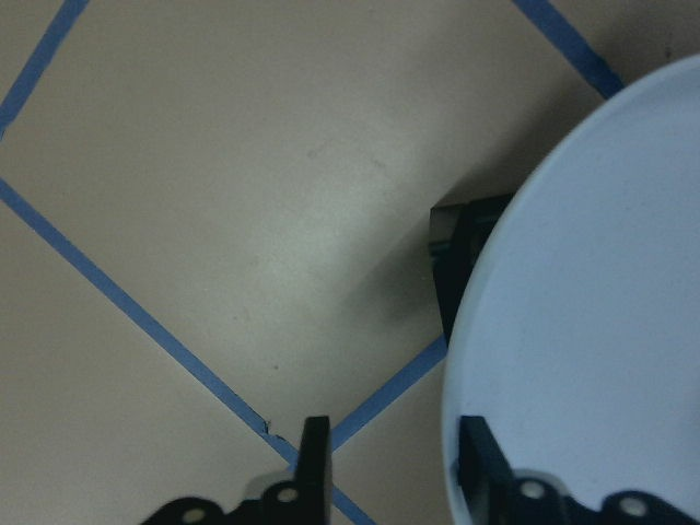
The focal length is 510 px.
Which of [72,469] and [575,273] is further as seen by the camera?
[72,469]

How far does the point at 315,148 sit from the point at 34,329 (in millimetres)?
188

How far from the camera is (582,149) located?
0.160 m

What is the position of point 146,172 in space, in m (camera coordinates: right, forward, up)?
(-0.100, 0.246, 0.045)

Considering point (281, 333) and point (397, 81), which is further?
point (281, 333)

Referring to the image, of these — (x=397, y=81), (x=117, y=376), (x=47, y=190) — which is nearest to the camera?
(x=397, y=81)

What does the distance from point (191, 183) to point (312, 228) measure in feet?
0.204

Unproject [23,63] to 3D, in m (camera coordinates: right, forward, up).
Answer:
(-0.157, 0.241, 0.096)

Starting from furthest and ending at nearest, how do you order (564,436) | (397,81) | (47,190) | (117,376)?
(117,376)
(47,190)
(397,81)
(564,436)

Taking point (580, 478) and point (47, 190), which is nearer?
point (580, 478)

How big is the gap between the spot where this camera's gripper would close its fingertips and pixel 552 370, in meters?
0.069

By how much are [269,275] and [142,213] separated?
0.230ft

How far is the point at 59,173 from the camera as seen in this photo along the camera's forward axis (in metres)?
0.253

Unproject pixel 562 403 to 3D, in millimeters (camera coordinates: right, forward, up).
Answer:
(78, 189, -52)

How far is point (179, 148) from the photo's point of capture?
9.47 inches

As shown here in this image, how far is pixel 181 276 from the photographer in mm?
258

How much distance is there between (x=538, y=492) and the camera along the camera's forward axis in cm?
11.0

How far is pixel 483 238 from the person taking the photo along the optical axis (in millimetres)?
188

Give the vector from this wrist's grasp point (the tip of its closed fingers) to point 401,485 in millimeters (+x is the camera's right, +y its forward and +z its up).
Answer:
(14, 111, -60)

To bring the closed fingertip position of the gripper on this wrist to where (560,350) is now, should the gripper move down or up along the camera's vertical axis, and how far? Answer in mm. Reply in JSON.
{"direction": "up", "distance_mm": 26}

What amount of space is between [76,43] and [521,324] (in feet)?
0.760

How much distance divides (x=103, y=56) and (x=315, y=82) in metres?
0.101

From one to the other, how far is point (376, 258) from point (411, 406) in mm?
79

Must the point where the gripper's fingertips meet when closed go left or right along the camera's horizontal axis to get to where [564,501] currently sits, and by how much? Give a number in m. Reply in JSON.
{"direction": "right", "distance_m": 0.035}

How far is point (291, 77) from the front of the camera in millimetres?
224

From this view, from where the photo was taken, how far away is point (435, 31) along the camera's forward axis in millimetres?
211

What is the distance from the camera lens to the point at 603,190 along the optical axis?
0.169 m
